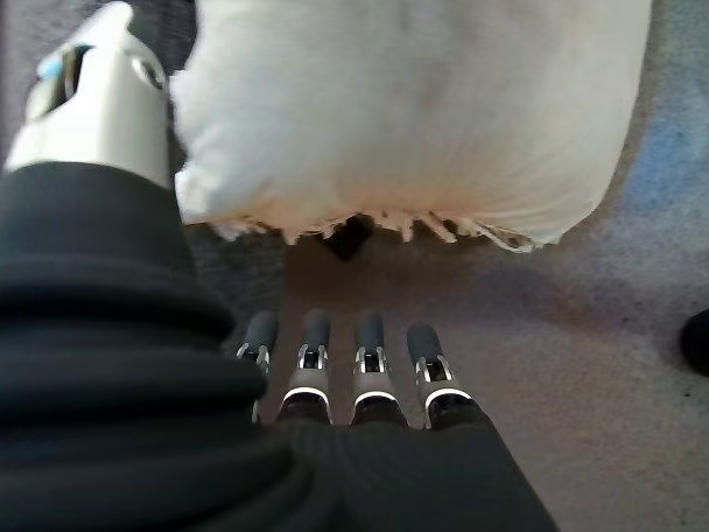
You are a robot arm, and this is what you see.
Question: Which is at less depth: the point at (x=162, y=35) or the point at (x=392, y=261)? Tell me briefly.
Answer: Looks like the point at (x=162, y=35).

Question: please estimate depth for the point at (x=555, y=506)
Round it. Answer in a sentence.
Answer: It's 15 inches away.

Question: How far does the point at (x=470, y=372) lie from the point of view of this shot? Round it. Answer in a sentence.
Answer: It's roughly 17 inches from the lens.

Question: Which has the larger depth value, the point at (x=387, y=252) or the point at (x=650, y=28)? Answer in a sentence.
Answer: That's the point at (x=387, y=252).

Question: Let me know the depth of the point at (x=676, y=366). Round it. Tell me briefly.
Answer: About 13 inches.

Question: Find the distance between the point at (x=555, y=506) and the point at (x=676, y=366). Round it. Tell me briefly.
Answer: Estimated: 7 inches.

